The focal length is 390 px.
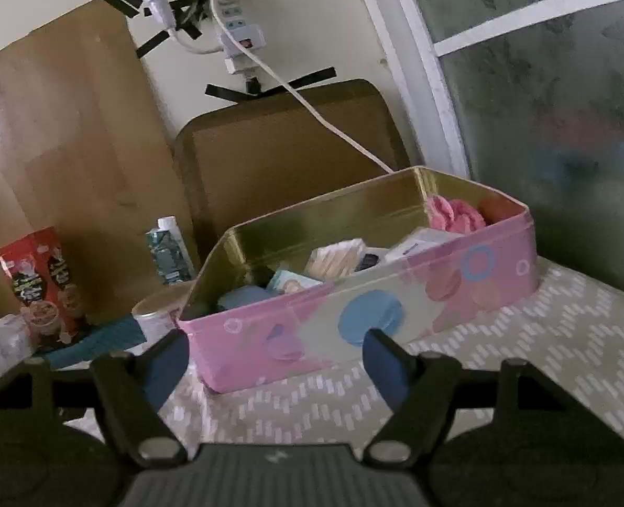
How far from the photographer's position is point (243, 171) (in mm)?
565

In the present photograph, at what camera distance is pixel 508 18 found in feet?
1.12

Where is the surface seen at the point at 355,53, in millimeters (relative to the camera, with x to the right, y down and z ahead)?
(76, -329, 579)

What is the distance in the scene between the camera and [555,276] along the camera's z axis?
27.1cm

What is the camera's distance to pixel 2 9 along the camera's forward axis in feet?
1.39

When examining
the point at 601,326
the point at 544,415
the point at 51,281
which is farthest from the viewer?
the point at 51,281

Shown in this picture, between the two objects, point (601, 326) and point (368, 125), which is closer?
point (601, 326)

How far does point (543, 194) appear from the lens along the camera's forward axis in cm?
43.0

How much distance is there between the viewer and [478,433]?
59 millimetres

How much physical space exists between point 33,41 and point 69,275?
1.343ft

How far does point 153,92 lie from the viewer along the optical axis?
53.2 cm

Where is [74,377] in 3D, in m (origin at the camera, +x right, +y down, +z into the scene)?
(-0.055, 0.030, 0.076)

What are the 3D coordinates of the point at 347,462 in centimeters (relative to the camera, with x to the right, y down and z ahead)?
(0.6, 3.3, 5.5)

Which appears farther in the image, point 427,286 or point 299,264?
point 299,264

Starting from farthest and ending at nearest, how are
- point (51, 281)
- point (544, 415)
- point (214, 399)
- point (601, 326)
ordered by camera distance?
1. point (51, 281)
2. point (214, 399)
3. point (601, 326)
4. point (544, 415)

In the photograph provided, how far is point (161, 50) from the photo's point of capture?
51.7 cm

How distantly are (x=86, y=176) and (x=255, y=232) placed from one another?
0.29 metres

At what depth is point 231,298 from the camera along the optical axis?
364 millimetres

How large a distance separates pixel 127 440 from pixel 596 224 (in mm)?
465

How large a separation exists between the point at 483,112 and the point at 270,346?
0.44 metres

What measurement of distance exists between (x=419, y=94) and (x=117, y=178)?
501mm

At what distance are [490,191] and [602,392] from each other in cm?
20.8

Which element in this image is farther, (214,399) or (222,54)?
(222,54)
